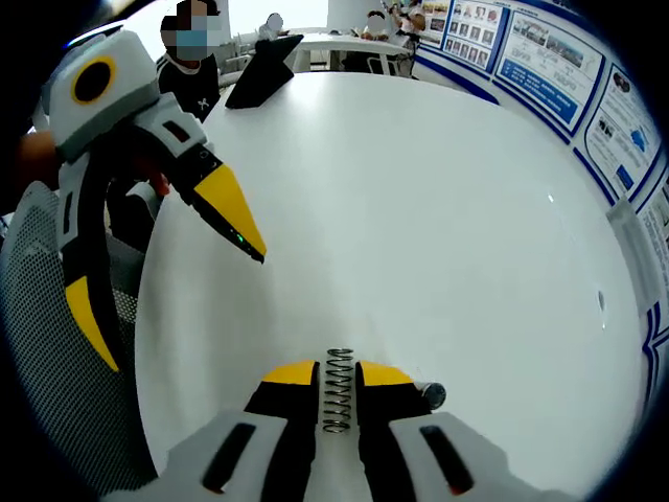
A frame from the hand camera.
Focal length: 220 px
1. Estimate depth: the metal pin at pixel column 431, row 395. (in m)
0.066 meters.
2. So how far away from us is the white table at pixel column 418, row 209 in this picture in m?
0.185 meters.
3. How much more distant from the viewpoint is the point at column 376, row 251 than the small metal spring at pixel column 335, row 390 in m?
0.049 meters.
